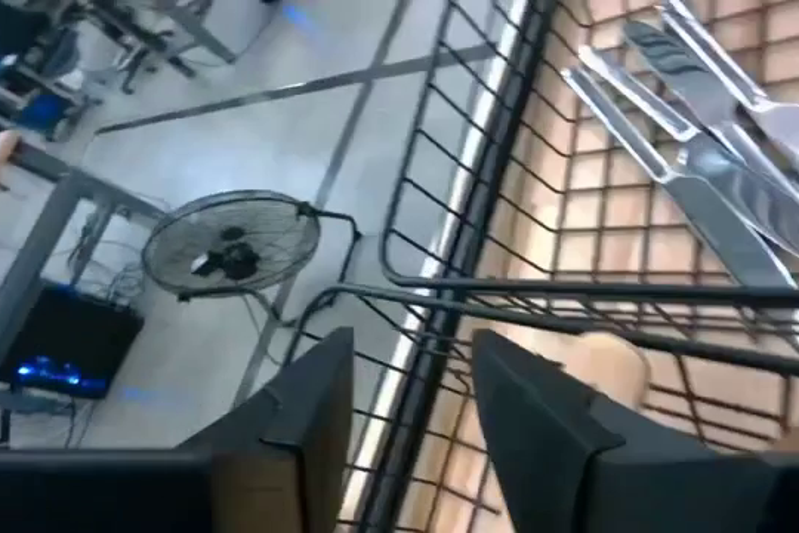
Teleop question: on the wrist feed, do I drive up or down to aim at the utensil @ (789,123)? Shift up, then it points at the utensil @ (789,123).
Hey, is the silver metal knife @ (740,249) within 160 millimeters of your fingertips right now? Nope.
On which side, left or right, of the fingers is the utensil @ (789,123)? Right, I think.
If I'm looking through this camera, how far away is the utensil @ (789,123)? I'd say 238 millimeters.
